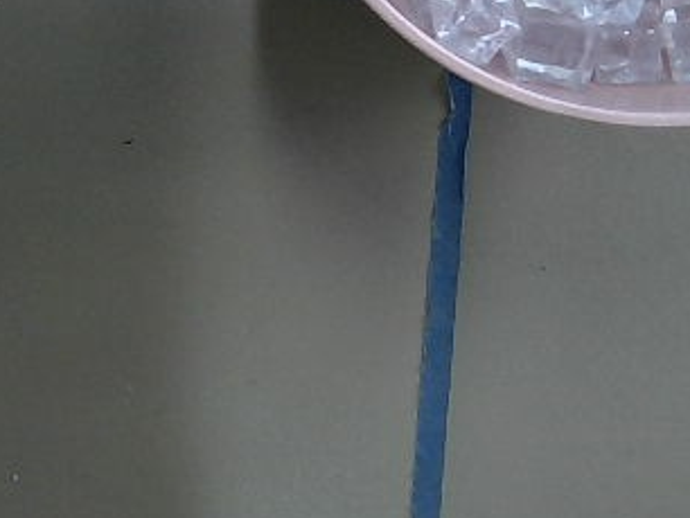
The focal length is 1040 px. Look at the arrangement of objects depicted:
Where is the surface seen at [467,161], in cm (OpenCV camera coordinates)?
(4.2, -3.3, 35.5)

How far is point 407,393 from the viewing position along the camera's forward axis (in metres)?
0.362

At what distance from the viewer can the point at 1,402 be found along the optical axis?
357 millimetres

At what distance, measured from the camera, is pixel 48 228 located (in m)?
0.352

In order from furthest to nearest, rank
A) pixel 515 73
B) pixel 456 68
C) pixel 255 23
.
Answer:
pixel 255 23, pixel 515 73, pixel 456 68

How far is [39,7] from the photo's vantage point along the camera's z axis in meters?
0.344

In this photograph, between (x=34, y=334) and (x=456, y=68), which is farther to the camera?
(x=34, y=334)

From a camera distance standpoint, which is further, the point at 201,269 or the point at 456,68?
the point at 201,269

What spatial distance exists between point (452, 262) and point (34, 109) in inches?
5.94

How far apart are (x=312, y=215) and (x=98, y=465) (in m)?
0.113

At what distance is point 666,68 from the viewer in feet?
0.997

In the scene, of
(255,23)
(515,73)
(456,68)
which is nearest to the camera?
(456,68)

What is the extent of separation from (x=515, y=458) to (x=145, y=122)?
0.171 metres

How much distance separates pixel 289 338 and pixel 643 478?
0.132 metres

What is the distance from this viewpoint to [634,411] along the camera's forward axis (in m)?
0.366

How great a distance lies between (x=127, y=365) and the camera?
1.173 ft

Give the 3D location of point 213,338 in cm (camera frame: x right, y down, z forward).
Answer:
(-4.5, 2.7, 35.8)

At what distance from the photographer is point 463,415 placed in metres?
0.363

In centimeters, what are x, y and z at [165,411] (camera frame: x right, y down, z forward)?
(-6.2, 5.2, 35.9)

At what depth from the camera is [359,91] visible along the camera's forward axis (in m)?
0.351

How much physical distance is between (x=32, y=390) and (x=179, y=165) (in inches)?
3.63

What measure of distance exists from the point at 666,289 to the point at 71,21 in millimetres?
222
